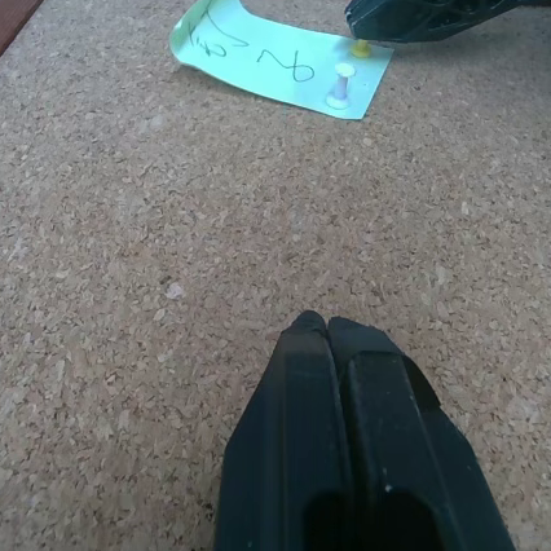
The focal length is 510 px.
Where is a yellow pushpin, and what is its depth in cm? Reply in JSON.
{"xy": [358, 49], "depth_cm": 18.4}
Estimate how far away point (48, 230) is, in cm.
12.6
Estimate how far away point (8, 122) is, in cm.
15.4
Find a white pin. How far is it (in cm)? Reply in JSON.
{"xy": [339, 97], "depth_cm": 16.2}
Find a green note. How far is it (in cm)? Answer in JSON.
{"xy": [276, 61], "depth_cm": 17.8}
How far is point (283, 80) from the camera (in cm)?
17.0
